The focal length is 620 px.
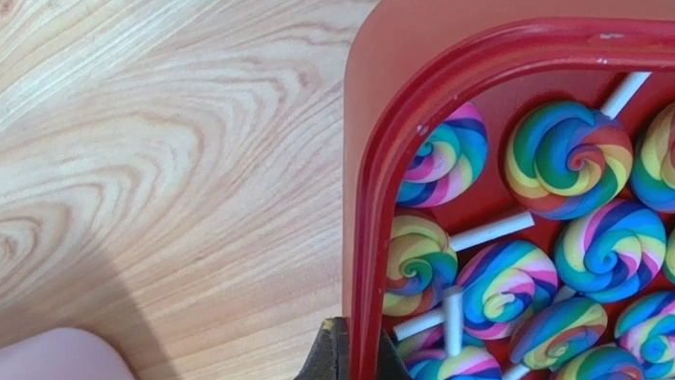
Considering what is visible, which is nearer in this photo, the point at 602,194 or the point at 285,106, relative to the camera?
the point at 602,194

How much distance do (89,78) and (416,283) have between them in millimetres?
148

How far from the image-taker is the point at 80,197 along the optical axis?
24.9 centimetres

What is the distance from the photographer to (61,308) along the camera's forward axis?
0.881ft

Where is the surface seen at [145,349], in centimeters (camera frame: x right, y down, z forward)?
(-8.2, 6.9, 26.4)

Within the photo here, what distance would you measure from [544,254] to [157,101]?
0.14m

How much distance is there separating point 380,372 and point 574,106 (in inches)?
3.15

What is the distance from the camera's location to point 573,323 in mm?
160

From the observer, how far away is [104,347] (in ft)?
0.85

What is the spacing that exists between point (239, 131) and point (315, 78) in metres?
0.03

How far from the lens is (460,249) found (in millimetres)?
159

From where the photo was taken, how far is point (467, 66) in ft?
0.29

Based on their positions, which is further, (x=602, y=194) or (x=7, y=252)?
(x=7, y=252)

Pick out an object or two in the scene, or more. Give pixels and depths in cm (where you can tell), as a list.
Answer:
- lollipops (610, 249): 15.4 cm
- red tray (606, 33)

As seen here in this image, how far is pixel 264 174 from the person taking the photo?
22.5 cm

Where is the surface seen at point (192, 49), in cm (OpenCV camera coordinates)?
(-4.9, -4.7, 21.9)

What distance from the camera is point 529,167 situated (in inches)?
5.80

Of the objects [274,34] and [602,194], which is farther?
[274,34]
